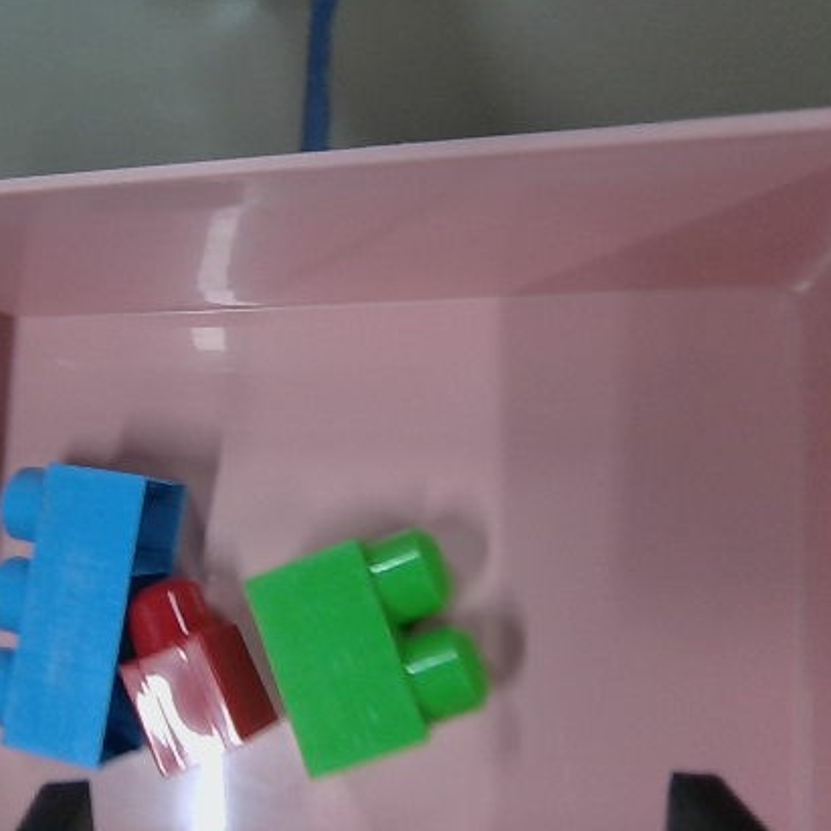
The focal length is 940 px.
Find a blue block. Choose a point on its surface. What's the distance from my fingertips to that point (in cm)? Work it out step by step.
Where the fingertips would meet: at (374, 797), depth ≈ 16.0 cm
Blue block: at (102, 528), depth ≈ 30.4 cm
Forward = object depth - fingertip depth = 30.4 - 16.0 = 14.4 cm
Right of the fingertips ≈ -7.8 cm
Down from the fingertips ≈ -3.5 cm
Total distance = √(forward² + right² + down²) = √(14.4² + (-7.8)² + (-3.5)²) = 16.7 cm
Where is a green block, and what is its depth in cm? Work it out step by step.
Location: (366, 686)
Edges: (334, 546), (405, 746)
Span in pixels = √((405 - 334)² + (746 - 546)²) = 212 px
Physical span ≈ 6.2 cm
Distance = focal length · physical span / span in pixels = 940 · 6.2 / 212 = 27.5 cm
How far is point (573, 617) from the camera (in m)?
0.295
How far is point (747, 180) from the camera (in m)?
0.220
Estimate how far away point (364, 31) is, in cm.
33.0
